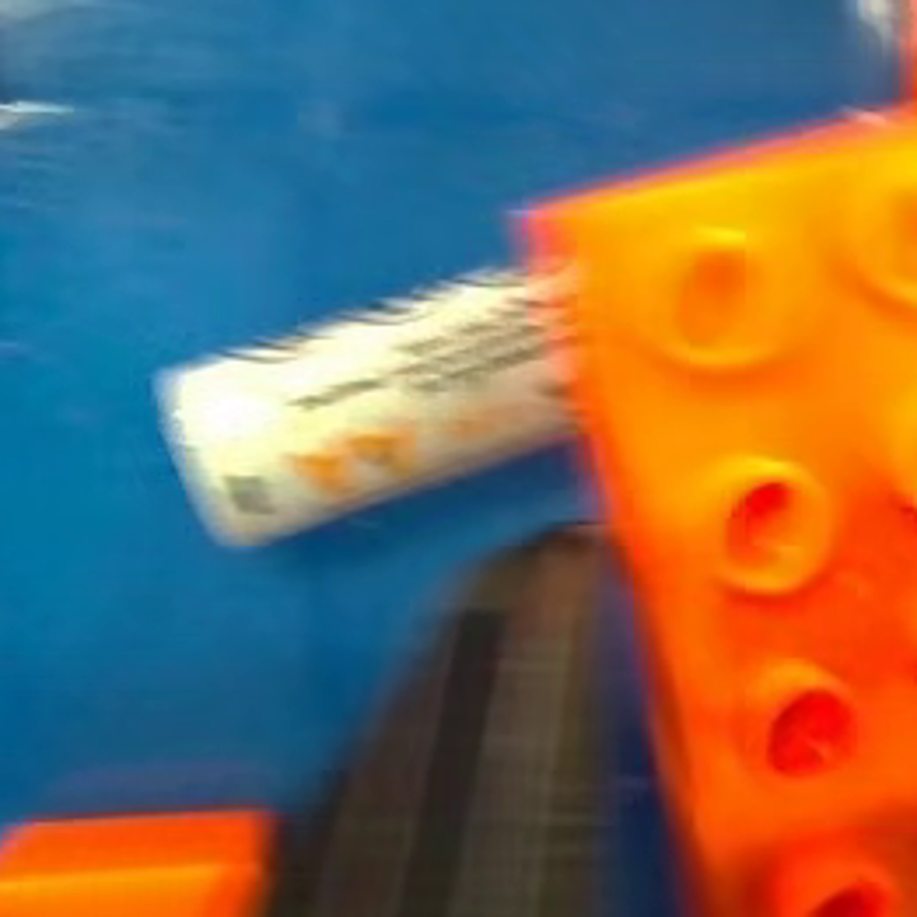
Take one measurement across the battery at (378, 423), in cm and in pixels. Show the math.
Actual size ≈ 1.6 cm
Edges: (343, 316), (402, 492)
Size in the image = sqrt((402 - 343)^2 + (492 - 316)^2) = 186 px
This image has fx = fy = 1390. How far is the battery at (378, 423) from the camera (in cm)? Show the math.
Depth = focal length * actual size / size in the image = 1390 * 1.6 / 186 = 12.0 cm
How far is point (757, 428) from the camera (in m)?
0.10
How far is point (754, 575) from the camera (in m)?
0.10
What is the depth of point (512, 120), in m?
0.13
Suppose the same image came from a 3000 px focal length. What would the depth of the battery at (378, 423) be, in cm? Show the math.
Depth = focal length * actual size / size in the image = 3000 * 1.6 / 186 = 25.8 cm
